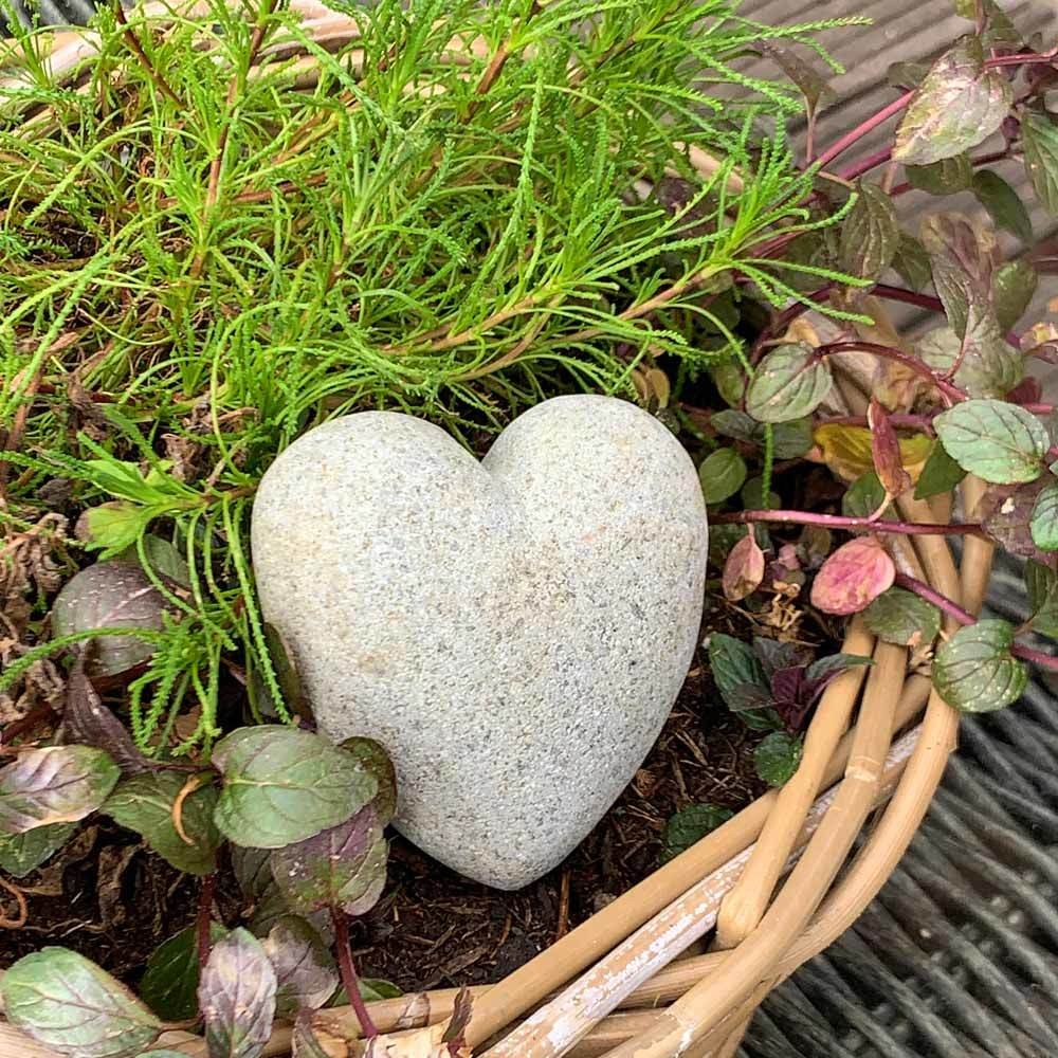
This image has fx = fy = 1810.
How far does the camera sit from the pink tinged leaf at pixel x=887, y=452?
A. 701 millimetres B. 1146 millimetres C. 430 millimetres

C.

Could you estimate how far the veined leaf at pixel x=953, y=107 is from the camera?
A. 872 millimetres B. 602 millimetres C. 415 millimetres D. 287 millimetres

C.

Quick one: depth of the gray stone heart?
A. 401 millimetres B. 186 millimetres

A.

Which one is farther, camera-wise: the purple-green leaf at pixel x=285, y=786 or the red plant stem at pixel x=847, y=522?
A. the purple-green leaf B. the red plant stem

B.

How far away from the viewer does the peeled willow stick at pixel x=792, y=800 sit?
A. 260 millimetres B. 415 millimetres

B.

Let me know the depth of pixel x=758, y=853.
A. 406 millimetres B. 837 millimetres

A.

